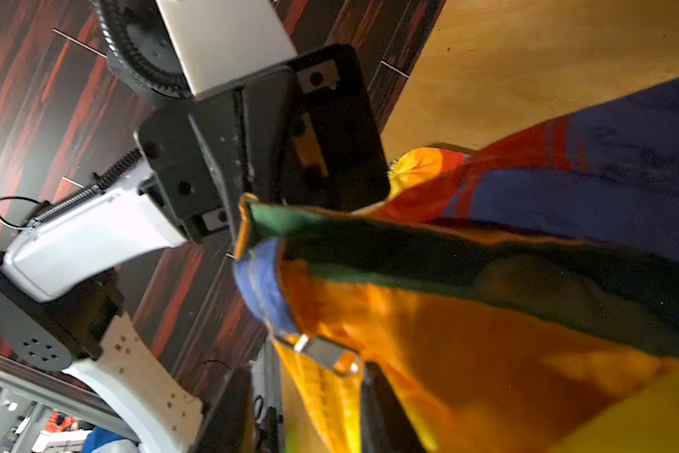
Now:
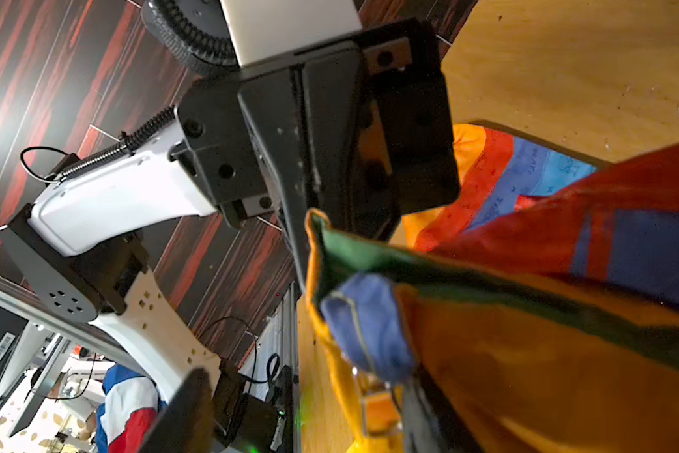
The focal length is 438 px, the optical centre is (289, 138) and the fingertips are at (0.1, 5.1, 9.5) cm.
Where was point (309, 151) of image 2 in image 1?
[245, 152]
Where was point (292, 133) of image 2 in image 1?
[232, 140]
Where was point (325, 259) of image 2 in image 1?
[254, 228]
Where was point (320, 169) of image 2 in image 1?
[254, 163]
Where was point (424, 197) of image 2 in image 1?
[360, 195]
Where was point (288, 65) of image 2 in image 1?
[231, 88]
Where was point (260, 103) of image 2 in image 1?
[206, 120]
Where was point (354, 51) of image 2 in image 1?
[287, 72]
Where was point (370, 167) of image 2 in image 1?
[308, 171]
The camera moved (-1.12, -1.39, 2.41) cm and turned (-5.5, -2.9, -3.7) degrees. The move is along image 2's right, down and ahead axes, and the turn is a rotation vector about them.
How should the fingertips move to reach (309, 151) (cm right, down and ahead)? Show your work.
Match in image 1: (245, 152)
Lens distortion: small
Without the rotation = (245, 152) rotated by (5.5, 2.9, 3.7) degrees = (268, 108)
Parallax in y = 108 - 151 = -43 px
Pixels from centre = 108 - 138 = -30 px
Depth = (focal length * move down - pixels from centre * move ahead) / parallax = (438 * (-1.39) - (-30) * 2.41) / (-43) = (-608.82 - (-72.3)) / (-43) = -536.52 / (-43) = 12.5 cm
Right of the camera = (x - centre x) * depth / focal length = (309 - 289) * 12.5 / 438 = 0.6 cm
Down from the camera = (y - centre y) * depth / focal length = (151 - 138) * 12.5 / 438 = 0.4 cm
Offset = (right, down, depth) - fingertips = (0.6, 0.4, 12.5) - (0.1, 5.1, 9.5) = (0.5, -4.7, 3.0) cm
If I closed now, would that point be between the fingertips? no
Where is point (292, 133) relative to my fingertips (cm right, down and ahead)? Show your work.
Match in image 1: (232, 140)
Lens distortion: small
Without the rotation = (232, 140) rotated by (5.5, 2.9, 3.7) degrees = (256, 95)
Parallax in y = 95 - 133 = -38 px
Pixels from centre = 95 - 138 = -43 px
Depth = (focal length * move down - pixels from centre * move ahead) / parallax = (438 * (-1.39) - (-43) * 2.41) / (-38) = (-608.82 - (-103.63)) / (-38) = -505.19 / (-38) = 13.3 cm
Right of the camera = (x - centre x) * depth / focal length = (292 - 289) * 13.3 / 438 = 0.1 cm
Down from the camera = (y - centre y) * depth / focal length = (133 - 138) * 13.3 / 438 = -0.2 cm
Offset = (right, down, depth) - fingertips = (0.1, -0.2, 13.3) - (0.1, 5.1, 9.5) = (0.0, -5.3, 3.8) cm
If I closed now, would that point be between the fingertips? no
